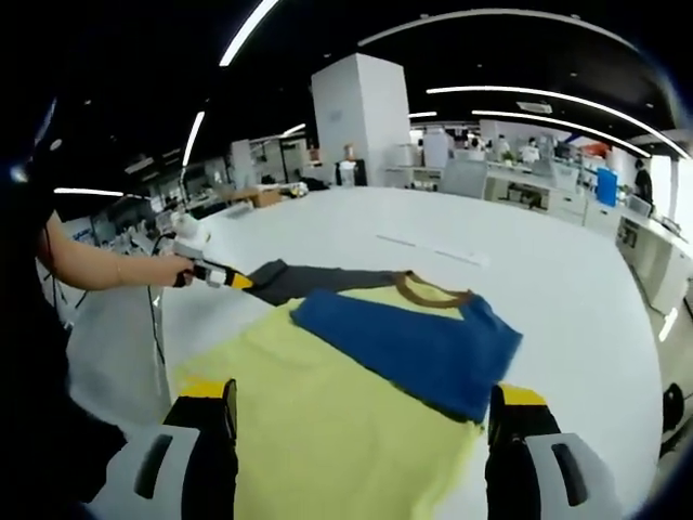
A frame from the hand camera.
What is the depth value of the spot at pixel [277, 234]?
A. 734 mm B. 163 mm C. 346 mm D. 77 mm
A.
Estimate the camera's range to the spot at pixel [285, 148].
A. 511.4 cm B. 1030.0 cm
A.
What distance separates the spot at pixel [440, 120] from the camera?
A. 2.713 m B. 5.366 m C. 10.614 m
B.
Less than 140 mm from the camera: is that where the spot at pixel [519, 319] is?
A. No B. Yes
A.
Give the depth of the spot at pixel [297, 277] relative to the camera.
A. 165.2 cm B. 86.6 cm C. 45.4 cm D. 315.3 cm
C.
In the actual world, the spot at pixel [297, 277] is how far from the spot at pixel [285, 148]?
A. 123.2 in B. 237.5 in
B.
